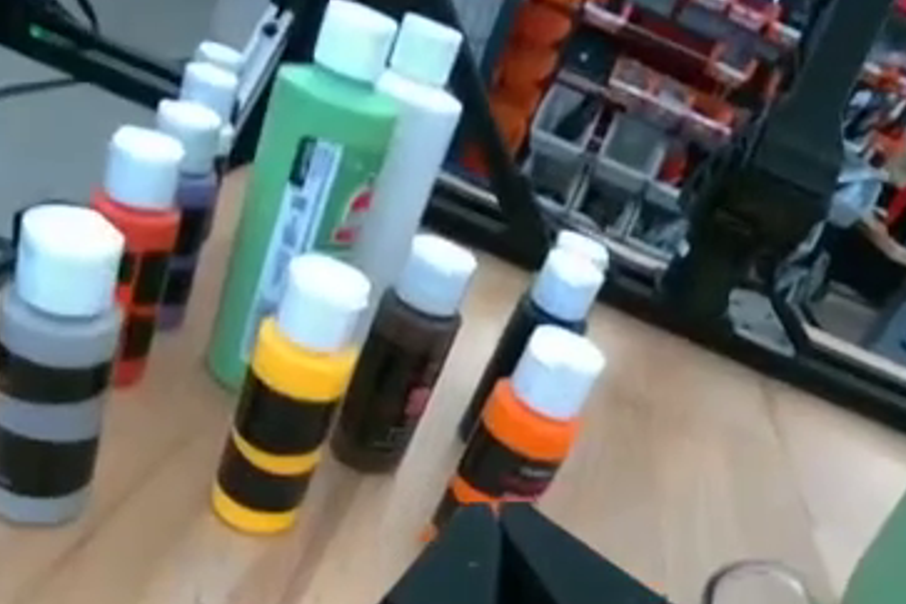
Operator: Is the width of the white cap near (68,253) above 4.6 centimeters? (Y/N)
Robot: N
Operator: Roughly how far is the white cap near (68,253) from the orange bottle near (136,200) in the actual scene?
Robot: About 84 millimeters apart.
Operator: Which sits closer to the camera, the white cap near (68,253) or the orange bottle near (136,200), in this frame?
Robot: The white cap is the nearer one.
